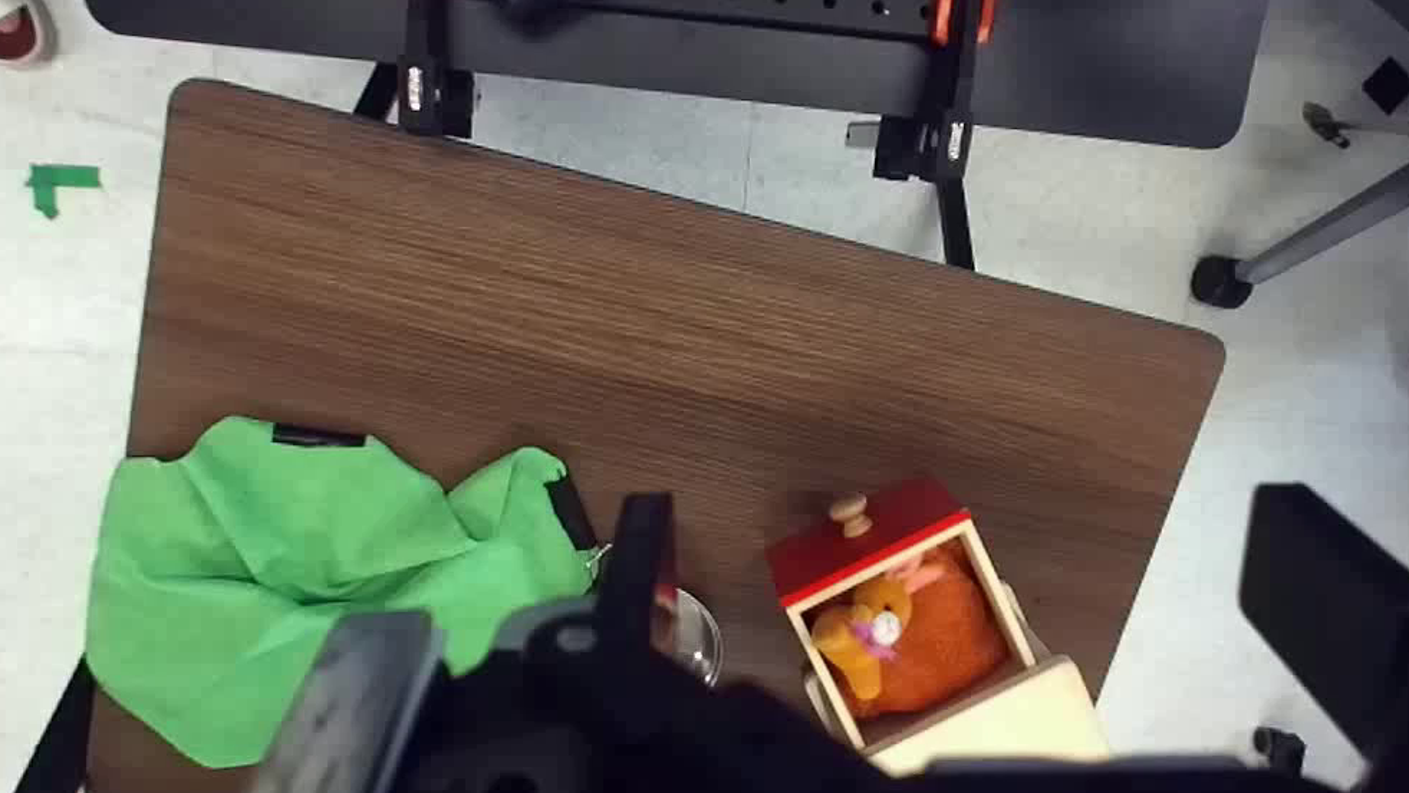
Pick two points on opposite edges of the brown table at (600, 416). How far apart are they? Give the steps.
Real span ≈ 62.0 cm
Opposite edges: (145, 300), (1147, 556)
Span in the image = sqrt((1147 - 145)^2 + (556 - 300)^2) = 1034 px
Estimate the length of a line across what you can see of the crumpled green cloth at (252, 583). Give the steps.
Real span ≈ 29.4 cm
Opposite edges: (86, 657), (548, 454)
Span in the image = sqrt((548 - 86)^2 + (657 - 454)^2) = 505 px
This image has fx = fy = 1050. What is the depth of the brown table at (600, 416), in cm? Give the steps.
Distance from the camera = focal length * real span / span in the image = 1050 * 62.0 / 1034 = 63.0 cm
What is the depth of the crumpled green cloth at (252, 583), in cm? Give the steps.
Distance from the camera = focal length * real span / span in the image = 1050 * 29.4 / 505 = 61.1 cm
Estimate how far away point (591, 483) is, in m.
0.637
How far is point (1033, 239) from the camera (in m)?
1.288
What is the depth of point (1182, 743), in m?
1.531
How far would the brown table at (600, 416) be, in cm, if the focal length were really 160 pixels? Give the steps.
Distance from the camera = focal length * real span / span in the image = 160 * 62.0 / 1034 = 9.6 cm
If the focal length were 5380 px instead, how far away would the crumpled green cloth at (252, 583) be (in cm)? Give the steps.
Distance from the camera = focal length * real span / span in the image = 5380 * 29.4 / 505 = 313.2 cm
